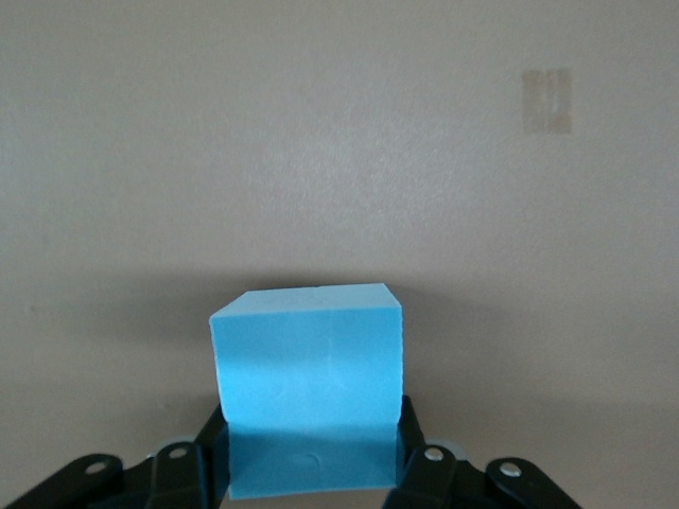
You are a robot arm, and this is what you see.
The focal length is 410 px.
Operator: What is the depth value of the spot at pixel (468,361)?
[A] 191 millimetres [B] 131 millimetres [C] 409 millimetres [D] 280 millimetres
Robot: A
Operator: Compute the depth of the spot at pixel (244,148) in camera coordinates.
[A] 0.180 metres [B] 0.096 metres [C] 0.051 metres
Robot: A
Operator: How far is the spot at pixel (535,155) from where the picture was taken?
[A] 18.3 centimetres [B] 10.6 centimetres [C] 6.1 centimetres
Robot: A
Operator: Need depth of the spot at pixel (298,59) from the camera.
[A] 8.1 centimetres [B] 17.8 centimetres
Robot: B
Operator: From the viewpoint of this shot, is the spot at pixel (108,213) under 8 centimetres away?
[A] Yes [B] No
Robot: B
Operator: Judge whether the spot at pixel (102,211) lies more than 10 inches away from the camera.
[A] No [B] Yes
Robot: A
